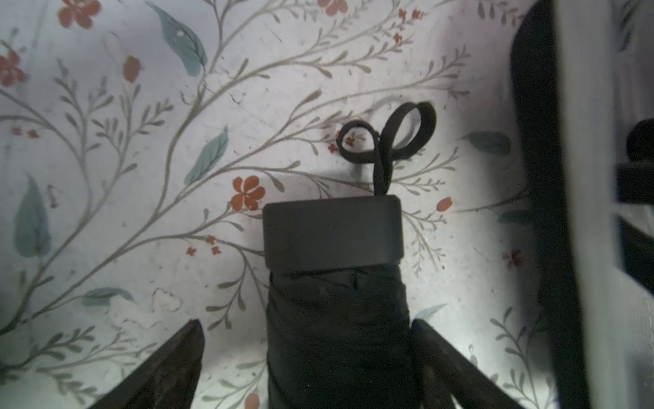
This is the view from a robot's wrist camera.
I want to know how far the surface at 336,119 is from the camera. Answer: About 10.3 cm
Depth of the surface at 199,331 from the viewer? Answer: About 8.8 cm
Estimate the distance that separates the surface at 431,91 and the surface at 199,331. Answer: About 13.9 cm
the depth at the surface at 358,47? Answer: About 10.3 cm
How far back from the lens is the surface at 431,91? Answer: About 10.6 cm
